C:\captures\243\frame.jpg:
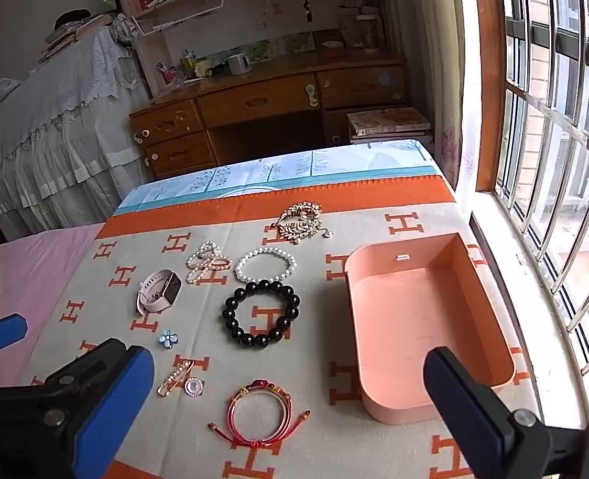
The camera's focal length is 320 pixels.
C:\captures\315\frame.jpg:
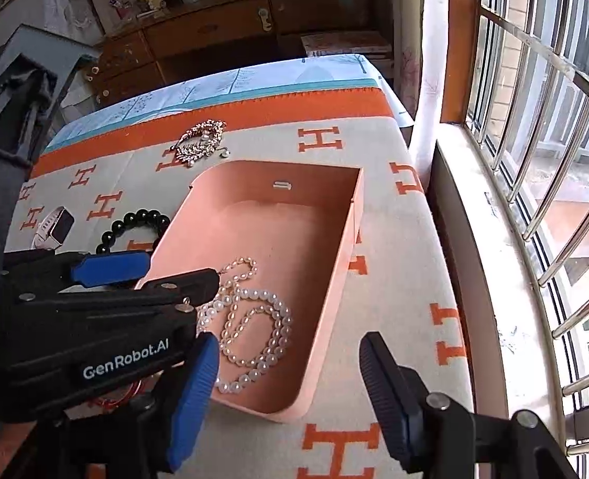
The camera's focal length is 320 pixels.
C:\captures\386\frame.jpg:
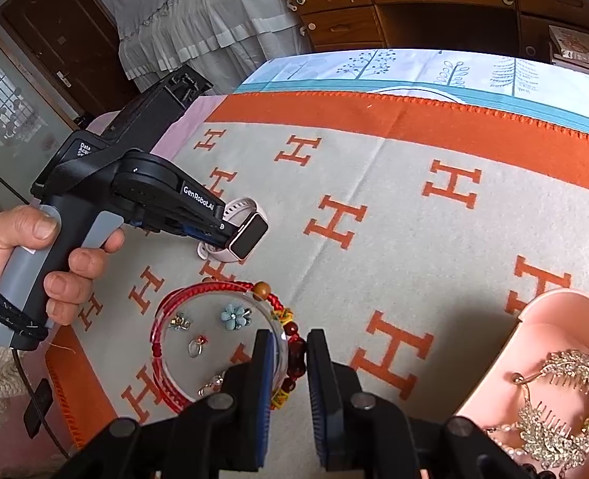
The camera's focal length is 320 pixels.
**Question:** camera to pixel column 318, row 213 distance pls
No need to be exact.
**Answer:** Approximately 28 cm

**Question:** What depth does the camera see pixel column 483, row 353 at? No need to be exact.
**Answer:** Approximately 16 cm

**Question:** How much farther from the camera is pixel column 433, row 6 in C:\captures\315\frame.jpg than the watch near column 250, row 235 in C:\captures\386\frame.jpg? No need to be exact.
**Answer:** 21 cm

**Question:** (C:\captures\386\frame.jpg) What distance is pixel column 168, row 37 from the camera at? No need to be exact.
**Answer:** Approximately 143 cm

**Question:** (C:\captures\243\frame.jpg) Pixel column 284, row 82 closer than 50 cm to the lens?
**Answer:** No

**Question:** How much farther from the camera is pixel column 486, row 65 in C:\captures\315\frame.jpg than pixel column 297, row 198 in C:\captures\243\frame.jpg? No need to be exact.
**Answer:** 18 cm

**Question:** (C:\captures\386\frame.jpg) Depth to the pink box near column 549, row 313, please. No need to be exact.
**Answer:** Approximately 13 cm

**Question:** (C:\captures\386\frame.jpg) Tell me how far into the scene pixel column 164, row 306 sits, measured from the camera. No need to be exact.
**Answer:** Approximately 13 cm

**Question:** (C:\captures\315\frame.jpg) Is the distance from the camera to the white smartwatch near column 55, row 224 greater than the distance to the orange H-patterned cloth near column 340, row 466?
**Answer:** Yes

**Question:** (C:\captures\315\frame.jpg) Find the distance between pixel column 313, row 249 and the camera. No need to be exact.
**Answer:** Approximately 24 cm

